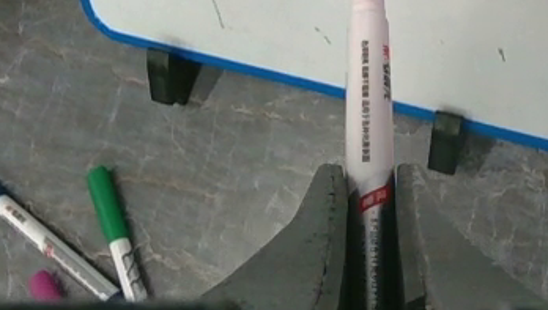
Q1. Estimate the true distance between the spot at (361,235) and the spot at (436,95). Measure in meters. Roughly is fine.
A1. Around 0.21 meters.

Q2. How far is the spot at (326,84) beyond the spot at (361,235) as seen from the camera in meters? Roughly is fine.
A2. Around 0.22 meters.

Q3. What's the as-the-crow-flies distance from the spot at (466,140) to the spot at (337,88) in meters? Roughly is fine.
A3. Around 0.07 meters.

